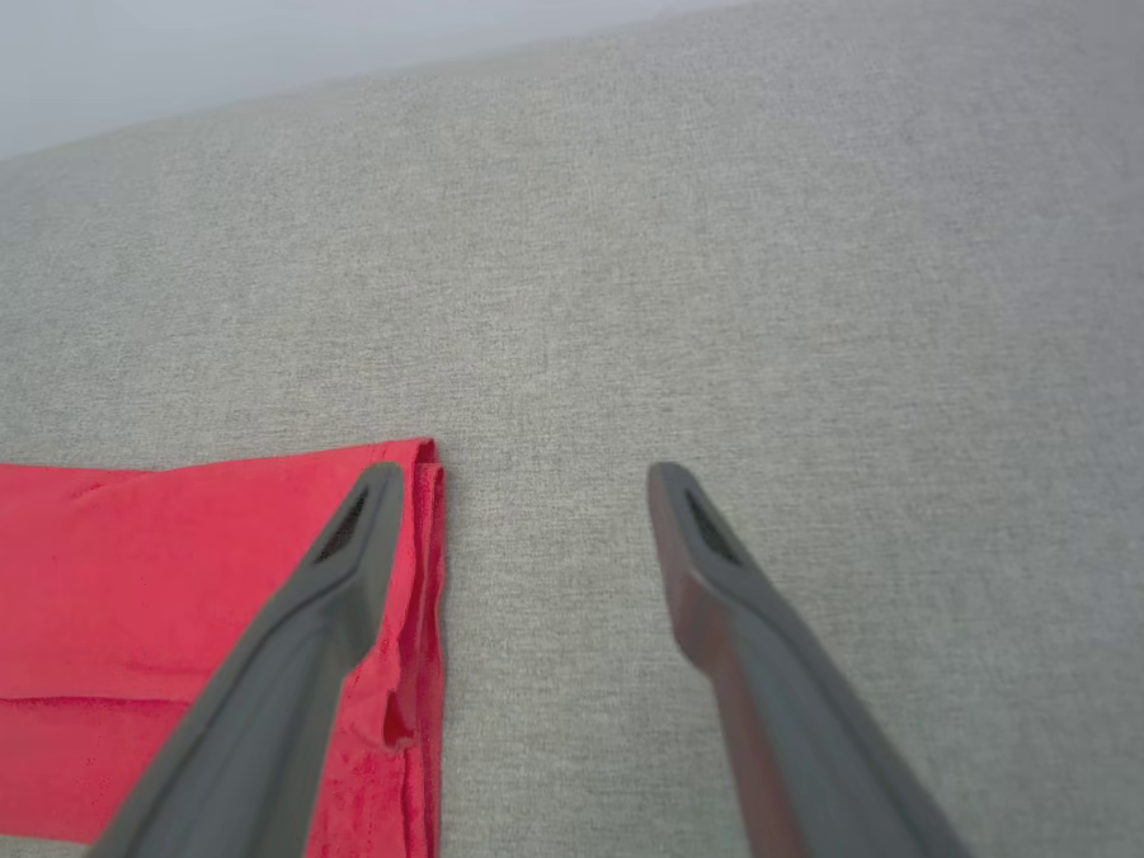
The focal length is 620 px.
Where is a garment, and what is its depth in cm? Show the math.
Position in the image: (88, 578)
Endpoints: (71, 841), (76, 469)
Apparent span = √((76 - 71)² + (841 - 469)²) = 372 px
Real span ≈ 14.6 cm
Depth = focal length × real span / apparent span = 620 × 14.6 / 372 = 24.3 cm
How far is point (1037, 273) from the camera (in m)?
0.228
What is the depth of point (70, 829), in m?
0.211
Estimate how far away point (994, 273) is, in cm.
23.1
